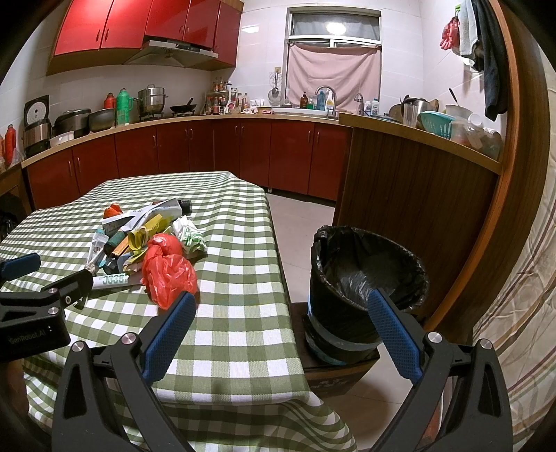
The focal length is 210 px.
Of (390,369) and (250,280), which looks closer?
(250,280)

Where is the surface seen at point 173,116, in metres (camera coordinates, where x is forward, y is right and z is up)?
(1.715, -1.092, 1.195)

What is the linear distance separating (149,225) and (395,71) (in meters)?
2.471

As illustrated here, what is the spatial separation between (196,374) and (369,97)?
2.438 m

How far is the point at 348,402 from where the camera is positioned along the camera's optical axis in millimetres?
524

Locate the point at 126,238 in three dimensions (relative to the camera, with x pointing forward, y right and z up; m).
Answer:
(0.227, -0.204, -0.006)

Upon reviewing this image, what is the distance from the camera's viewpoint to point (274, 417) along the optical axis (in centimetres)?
12.5

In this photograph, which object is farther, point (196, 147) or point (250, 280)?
point (196, 147)

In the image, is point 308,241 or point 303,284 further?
point 308,241

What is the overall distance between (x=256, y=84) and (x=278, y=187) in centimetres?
132.5

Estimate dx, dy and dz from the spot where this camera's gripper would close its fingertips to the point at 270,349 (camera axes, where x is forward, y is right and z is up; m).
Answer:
(0.022, -0.009, -0.054)

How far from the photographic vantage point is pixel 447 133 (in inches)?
21.07

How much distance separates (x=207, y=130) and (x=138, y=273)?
205.7 cm

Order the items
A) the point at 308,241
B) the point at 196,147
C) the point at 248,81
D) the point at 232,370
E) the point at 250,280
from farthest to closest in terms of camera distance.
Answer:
1. the point at 248,81
2. the point at 196,147
3. the point at 308,241
4. the point at 250,280
5. the point at 232,370

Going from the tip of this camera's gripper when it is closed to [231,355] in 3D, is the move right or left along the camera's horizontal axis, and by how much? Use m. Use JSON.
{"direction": "left", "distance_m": 0.040}

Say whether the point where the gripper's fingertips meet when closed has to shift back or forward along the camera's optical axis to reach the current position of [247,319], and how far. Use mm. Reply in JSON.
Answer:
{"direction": "forward", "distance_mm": 46}

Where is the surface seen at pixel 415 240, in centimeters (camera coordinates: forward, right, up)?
(63.5, 46.3, -2.1)

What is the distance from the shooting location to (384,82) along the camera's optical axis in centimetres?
159.1

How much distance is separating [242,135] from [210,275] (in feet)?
6.359

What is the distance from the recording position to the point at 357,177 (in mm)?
633

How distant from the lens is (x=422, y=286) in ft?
1.006

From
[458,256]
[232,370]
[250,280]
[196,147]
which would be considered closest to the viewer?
[232,370]

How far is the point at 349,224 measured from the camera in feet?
2.351

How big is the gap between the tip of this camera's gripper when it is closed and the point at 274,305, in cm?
6.7

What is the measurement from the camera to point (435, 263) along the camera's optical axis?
631mm

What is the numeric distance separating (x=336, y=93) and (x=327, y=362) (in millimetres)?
2369

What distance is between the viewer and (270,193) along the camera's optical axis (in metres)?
2.080
